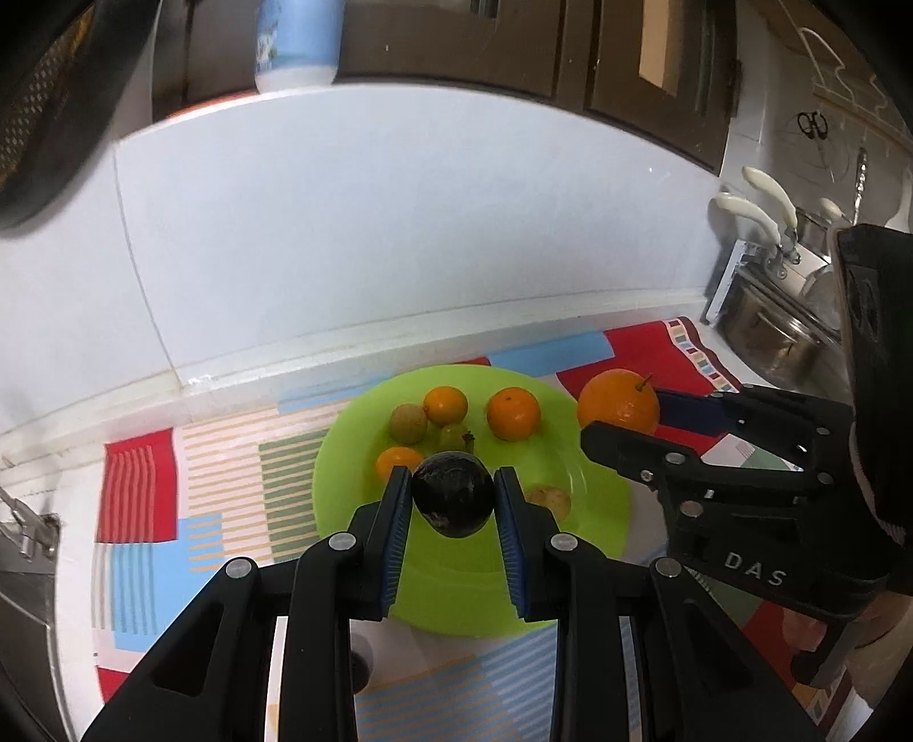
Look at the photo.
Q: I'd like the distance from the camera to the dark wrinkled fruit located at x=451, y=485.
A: 4.2 inches
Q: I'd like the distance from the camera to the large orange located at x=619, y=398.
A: 5.4 inches
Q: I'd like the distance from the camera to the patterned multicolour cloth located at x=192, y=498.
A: 7.8 inches
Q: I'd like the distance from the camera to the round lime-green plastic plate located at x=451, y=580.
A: 7.1 inches
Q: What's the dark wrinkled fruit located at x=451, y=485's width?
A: 1.0 inches
